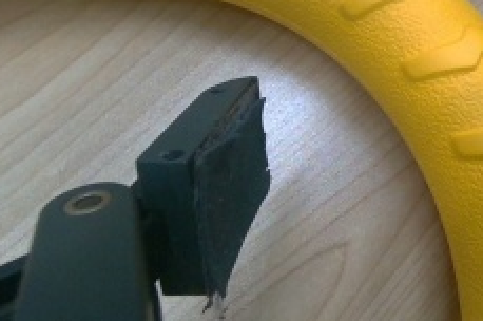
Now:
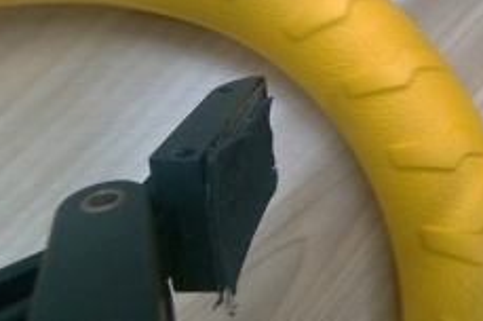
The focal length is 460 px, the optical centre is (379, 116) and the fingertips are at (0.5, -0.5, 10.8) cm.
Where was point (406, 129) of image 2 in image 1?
[473, 114]
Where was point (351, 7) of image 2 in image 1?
out of view
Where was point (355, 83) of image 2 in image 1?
[416, 64]
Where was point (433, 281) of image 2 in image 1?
out of view
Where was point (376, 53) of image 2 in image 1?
[440, 33]
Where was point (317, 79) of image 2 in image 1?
[372, 61]
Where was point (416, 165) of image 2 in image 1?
out of view
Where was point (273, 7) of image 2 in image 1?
out of view
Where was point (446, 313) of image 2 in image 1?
out of view
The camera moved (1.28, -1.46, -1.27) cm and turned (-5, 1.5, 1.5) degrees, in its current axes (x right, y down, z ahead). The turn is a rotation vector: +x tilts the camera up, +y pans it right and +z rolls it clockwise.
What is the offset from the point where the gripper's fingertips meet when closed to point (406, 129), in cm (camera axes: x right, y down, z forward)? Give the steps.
Match in image 1: (473, 114)
Lens distortion: small
Without the rotation = (473, 114) rotated by (5, -1.5, -1.5) degrees = (460, 72)
Parallax in y = 72 - 129 = -57 px
Pixels from centre = 72 - 116 = -44 px
Depth = (focal length × move down - pixels from centre × move ahead) / parallax = (460 × (-1.46) - (-44) × (-1.27)) / (-57) = (-671.6 - 55.88) / (-57) = -727.48 / (-57) = 12.8 cm
Right of the camera = (x - centre x) × depth / focal length = (406 - 379) × 12.8 / 460 = 0.8 cm
Down from the camera = (y - centre y) × depth / focal length = (129 - 116) × 12.8 / 460 = 0.4 cm
Offset = (right, down, depth) - fingertips = (0.8, 0.4, 12.8) - (0.5, -0.5, 10.8) = (0.3, 0.9, 2.0) cm
Between the fingers? no
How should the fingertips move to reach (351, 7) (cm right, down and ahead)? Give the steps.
Match in image 1: out of view, so can't triangulate
Depth by eye ≈ 13.3 cm
Right of the camera = (x - centre x) × depth / focal length = (351 - 379) × 13.3 / 460 = -0.8 cm
Down from the camera = (y - centre y) × depth / focal length = (7 - 116) × 13.3 / 460 = -3.2 cm
Offset = (right, down, depth) - fingertips = (-0.8, -3.2, 13.3) - (0.5, -0.5, 10.8) = (-1.3, -2.7, 2.5) cm
Between the fingers? no
